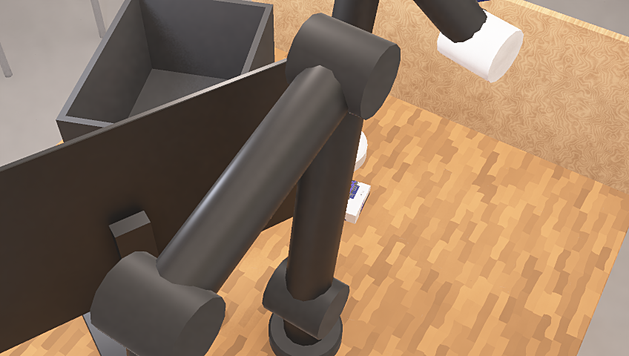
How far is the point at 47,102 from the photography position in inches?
103.98

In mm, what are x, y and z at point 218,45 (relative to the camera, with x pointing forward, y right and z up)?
(1626, -209, 288)

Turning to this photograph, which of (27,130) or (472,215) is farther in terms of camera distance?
(27,130)

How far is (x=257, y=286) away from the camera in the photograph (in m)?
1.353

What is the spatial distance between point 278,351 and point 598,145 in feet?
3.189

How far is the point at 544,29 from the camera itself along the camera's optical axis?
5.353 feet

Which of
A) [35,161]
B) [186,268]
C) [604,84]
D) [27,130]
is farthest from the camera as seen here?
[27,130]

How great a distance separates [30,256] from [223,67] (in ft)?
2.445

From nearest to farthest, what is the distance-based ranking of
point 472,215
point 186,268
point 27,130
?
point 186,268
point 472,215
point 27,130

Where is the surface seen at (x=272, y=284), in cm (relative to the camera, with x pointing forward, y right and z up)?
(116.1, -6.5, -16.6)

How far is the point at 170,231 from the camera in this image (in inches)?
46.44

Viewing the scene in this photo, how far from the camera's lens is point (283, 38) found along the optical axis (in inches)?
82.56

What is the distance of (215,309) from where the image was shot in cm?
78.6

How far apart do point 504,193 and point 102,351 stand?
82.1cm

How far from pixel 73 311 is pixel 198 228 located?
501 mm

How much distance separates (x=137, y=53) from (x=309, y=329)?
778 millimetres

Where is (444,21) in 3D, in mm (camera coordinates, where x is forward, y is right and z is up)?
(1247, 218, 261)

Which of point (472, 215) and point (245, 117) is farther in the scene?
point (472, 215)

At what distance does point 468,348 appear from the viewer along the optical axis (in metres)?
1.282

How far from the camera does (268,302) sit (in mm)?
1173

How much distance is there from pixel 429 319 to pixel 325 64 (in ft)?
2.053

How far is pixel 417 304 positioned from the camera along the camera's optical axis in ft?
4.384
